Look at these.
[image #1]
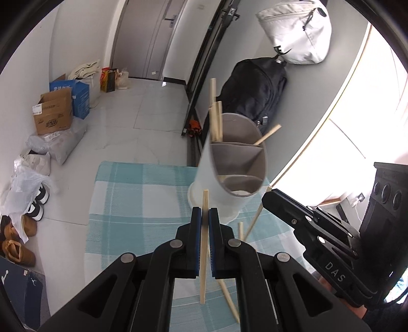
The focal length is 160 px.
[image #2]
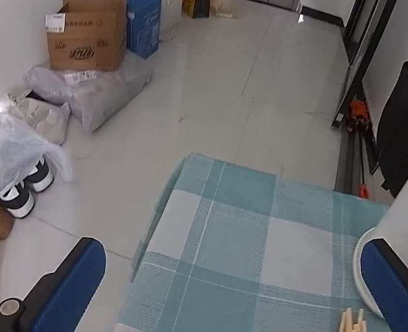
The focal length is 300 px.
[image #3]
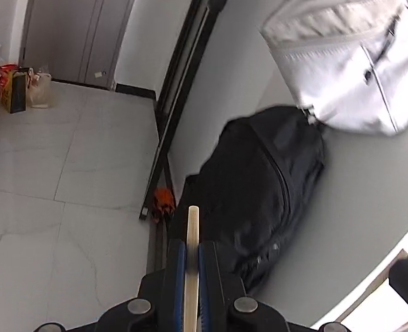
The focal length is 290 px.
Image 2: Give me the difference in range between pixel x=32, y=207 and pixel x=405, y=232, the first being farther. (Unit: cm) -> 53 centimeters more distance.
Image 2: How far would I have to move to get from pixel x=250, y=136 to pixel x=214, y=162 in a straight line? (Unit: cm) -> ~70 centimeters
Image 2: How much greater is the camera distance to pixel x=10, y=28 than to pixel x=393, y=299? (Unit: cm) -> Around 66 centimeters, I think.
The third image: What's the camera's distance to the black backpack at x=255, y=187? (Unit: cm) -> The camera is 45 centimeters from the black backpack at x=255, y=187.
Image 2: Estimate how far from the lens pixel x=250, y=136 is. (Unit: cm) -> That's 102 centimeters.
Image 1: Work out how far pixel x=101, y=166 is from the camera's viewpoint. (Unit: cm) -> Approximately 29 centimeters.
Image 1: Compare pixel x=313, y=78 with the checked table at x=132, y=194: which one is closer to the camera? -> Closer: the checked table at x=132, y=194
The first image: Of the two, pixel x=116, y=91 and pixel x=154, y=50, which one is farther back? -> pixel x=154, y=50
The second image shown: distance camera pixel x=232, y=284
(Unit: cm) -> Roughly 25 centimeters from the viewpoint.
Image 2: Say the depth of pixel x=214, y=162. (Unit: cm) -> The depth is 34 centimeters.
